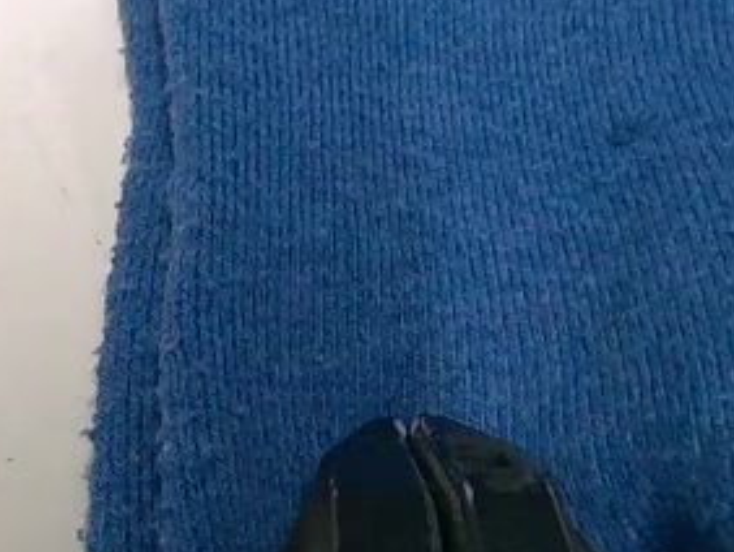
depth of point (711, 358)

9.4 cm.

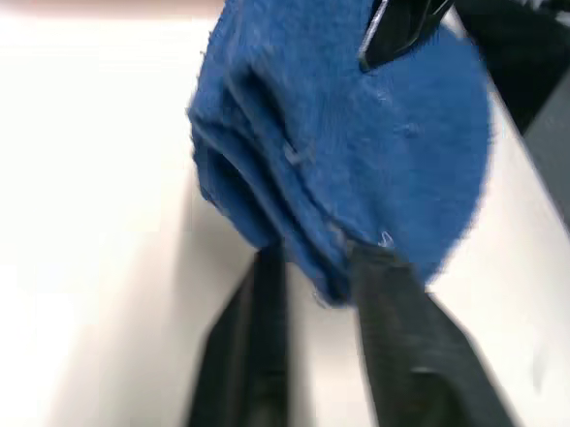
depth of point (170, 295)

17.1 cm.

